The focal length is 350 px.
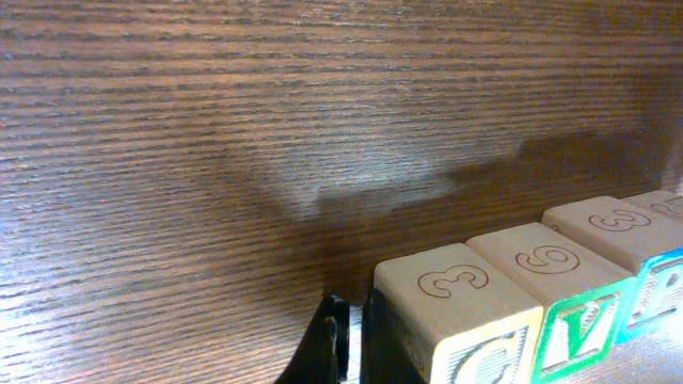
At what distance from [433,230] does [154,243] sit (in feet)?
0.236

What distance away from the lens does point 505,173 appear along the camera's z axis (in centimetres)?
10.2

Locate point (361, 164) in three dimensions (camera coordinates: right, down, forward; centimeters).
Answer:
(0.5, -0.7, 8.5)

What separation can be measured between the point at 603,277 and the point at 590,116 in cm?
4.9

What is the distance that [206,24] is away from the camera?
63 millimetres

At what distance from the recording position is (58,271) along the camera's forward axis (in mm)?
70

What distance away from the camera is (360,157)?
84 millimetres

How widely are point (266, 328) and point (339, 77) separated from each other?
0.220 ft

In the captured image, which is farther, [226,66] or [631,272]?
[631,272]

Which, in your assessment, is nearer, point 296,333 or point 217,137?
point 217,137

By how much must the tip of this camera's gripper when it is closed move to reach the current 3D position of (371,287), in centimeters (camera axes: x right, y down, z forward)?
(0.9, -0.6, 0.5)

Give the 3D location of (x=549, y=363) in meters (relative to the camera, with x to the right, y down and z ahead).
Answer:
(0.054, 0.044, 0.089)

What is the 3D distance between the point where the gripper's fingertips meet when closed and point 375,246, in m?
0.021

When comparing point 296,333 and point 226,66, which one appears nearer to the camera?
point 226,66

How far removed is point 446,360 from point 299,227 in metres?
0.044

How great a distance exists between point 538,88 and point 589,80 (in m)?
0.019

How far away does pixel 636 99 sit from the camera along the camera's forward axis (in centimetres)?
10.9

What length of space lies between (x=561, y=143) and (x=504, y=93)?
3.0 centimetres

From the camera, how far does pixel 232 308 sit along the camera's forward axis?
0.087 m

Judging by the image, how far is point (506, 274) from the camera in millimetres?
91

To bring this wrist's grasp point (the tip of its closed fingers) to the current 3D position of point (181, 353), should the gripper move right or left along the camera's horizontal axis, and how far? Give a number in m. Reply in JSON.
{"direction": "left", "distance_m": 0.040}

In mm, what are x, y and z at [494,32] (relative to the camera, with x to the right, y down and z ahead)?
(37, -39, 84)

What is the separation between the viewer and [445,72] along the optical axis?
8.3cm

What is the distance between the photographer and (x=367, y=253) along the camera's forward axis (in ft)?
0.312

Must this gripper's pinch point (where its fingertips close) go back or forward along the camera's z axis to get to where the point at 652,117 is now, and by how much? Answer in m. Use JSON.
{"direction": "forward", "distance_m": 0.020}
